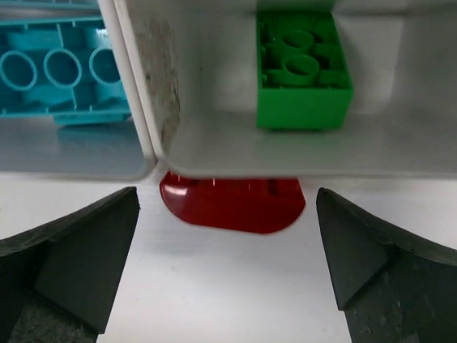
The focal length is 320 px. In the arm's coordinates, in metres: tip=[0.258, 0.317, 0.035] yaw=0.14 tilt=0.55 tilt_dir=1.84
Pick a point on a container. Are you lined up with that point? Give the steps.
Container: at (414, 26)
Where the gripper would land: (226, 196)
Offset right in the image ≈ 0.078 m
Offset up in the image ≈ 0.074 m
Image right, in the arm's axes = (cos(yaw), sin(yaw)) = (cos(0.14), sin(0.14)) = (0.990, 0.140)
Image up, in the arm's axes = (-sin(yaw), cos(yaw)) = (-0.140, 0.990)
Move = offset right × image right + offset up × image up = 0.078 × (0.990, 0.140) + 0.074 × (-0.140, 0.990) = (0.067, 0.084) m
New position = tip + move = (0.258, 0.317) + (0.067, 0.084) = (0.325, 0.401) m
Distance to move = √(0.067² + 0.084²) = 0.107 m
Lined up (within 0.02 m)? 0.107 ≥ 0.02, so no
